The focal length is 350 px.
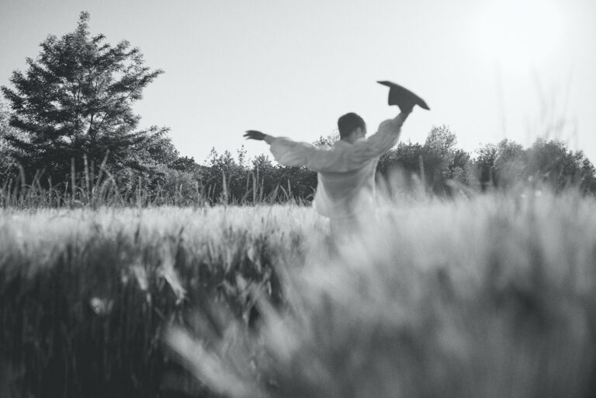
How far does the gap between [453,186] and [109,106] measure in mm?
27494

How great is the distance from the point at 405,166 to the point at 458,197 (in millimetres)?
35898

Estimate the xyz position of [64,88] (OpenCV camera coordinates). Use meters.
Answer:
(-16.15, -7.63, 24.16)

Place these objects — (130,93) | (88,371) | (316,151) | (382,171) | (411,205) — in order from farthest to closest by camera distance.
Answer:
(382,171) → (130,93) → (316,151) → (411,205) → (88,371)

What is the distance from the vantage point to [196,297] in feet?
5.02

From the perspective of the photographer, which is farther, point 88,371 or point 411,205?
point 411,205

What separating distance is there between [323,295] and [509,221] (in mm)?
746

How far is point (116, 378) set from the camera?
145cm

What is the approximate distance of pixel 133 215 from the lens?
2.61 meters

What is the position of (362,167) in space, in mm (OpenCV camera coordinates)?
(652, -320, 3564)

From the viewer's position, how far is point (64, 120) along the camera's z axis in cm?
2359

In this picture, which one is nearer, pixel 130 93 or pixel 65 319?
pixel 65 319

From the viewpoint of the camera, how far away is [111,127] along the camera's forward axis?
25375 millimetres

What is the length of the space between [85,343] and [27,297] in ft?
1.01

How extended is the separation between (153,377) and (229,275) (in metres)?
0.53

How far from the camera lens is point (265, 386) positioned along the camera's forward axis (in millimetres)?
1019

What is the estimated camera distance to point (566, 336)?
71cm

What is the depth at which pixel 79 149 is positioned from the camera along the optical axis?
22.9 m

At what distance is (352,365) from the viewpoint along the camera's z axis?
0.76 metres

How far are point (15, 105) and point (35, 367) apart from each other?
29.2 meters

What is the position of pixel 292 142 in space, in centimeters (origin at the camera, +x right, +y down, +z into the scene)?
(-5, -58, 360)

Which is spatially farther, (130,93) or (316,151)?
(130,93)

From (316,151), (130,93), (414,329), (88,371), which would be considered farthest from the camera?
(130,93)
